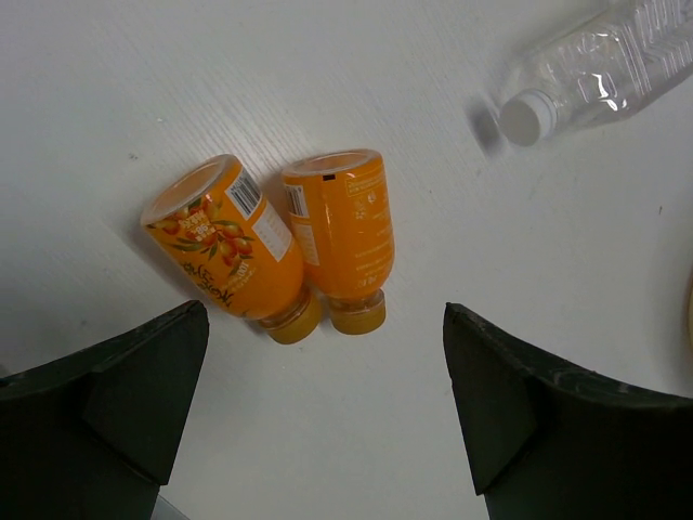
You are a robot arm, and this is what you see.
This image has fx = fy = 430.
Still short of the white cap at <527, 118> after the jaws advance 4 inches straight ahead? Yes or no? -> Yes
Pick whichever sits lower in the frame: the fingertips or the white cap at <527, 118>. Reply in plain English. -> The fingertips are lower in the frame.
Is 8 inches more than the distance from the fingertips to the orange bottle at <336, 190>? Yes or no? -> Yes
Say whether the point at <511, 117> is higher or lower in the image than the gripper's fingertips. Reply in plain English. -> The point at <511, 117> is higher in the image.
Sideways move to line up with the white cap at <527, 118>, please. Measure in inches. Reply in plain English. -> Measured sideways from the fingers, the position of the white cap at <527, 118> is 5.8 inches to the right.
